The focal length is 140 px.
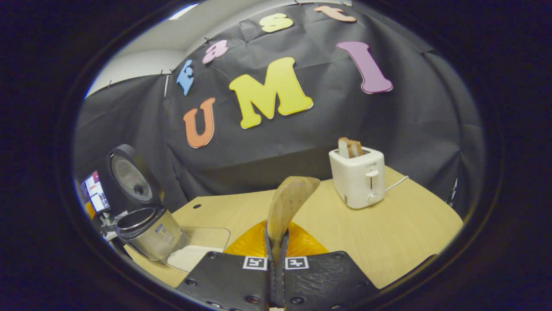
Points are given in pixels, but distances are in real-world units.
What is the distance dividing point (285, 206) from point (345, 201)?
1.221 feet

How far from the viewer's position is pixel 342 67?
395mm

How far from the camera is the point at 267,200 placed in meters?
0.601

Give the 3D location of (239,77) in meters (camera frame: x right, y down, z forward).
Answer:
(-0.202, -0.482, 0.578)

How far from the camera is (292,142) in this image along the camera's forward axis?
1.904 feet

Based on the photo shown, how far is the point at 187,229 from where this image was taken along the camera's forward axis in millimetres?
410

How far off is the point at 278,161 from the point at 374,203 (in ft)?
1.459

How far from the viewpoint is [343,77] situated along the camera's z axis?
0.415 meters

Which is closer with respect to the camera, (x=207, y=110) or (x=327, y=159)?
(x=327, y=159)

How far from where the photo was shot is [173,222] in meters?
0.296

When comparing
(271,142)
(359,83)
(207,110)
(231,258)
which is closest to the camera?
(231,258)

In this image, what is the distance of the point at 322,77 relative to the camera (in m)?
0.448

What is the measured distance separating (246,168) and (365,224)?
23.29 inches

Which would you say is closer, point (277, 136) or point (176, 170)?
point (277, 136)

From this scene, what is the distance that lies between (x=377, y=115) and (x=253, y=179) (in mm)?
687

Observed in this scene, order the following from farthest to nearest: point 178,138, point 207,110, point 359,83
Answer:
point 178,138 > point 207,110 > point 359,83

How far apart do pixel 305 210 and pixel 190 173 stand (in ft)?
2.815

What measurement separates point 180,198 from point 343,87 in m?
1.358

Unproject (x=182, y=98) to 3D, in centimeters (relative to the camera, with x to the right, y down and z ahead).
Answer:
(-72.4, -52.4, 76.2)

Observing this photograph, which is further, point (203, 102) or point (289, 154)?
point (203, 102)

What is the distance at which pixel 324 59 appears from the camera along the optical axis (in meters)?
0.414

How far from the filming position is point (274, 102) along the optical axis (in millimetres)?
554

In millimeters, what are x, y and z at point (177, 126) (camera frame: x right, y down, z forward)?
(-763, -281, 809)
